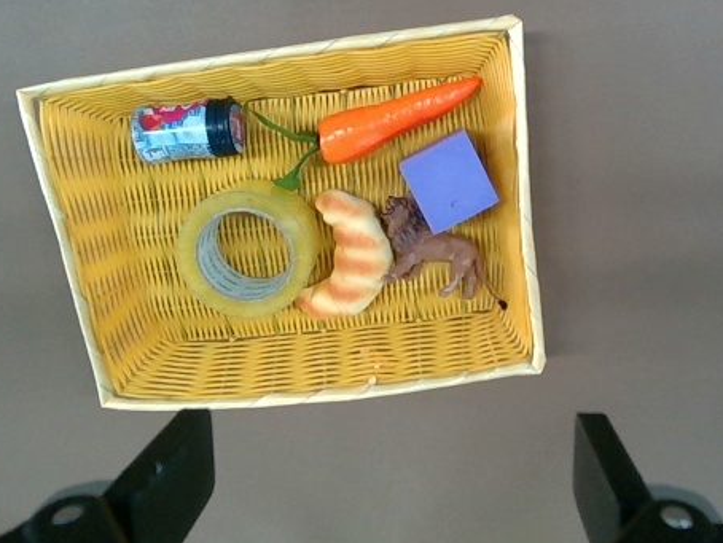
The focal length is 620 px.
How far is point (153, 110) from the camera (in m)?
0.493
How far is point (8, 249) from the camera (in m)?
0.564
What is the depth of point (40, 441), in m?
0.607
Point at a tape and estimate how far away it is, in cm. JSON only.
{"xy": [225, 289], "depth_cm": 52.6}
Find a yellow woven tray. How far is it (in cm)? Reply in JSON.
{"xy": [166, 352], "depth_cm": 57.4}
